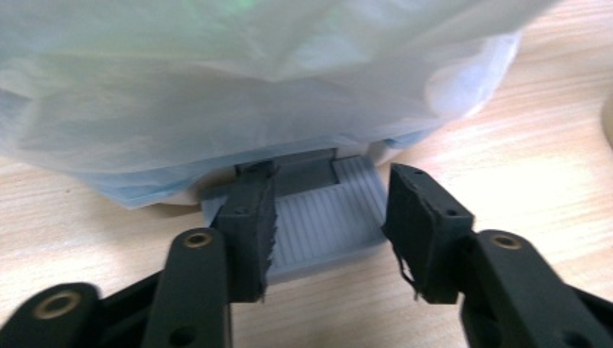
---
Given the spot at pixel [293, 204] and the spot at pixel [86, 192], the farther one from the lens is the spot at pixel [86, 192].
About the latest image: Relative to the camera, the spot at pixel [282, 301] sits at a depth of 10.8 cm.
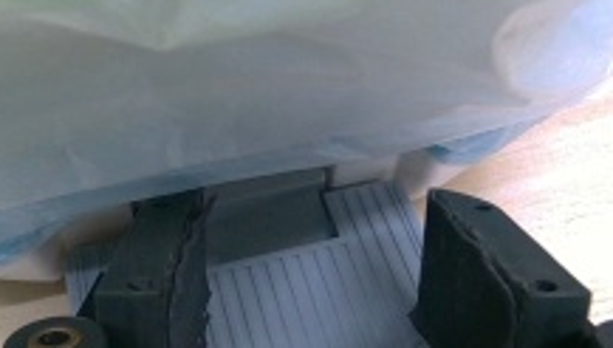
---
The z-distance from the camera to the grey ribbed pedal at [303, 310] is 10.3 cm.
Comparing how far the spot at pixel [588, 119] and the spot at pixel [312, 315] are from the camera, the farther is the spot at pixel [588, 119].
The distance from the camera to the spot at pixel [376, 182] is 12.2 cm.
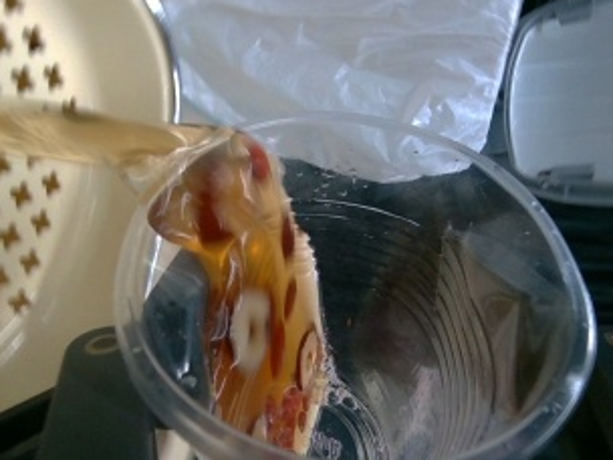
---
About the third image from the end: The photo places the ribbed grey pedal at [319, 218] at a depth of 10.3 cm.
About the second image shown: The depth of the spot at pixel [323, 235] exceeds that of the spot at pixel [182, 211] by 2.2 cm.
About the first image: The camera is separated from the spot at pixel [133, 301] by 6.1 cm.
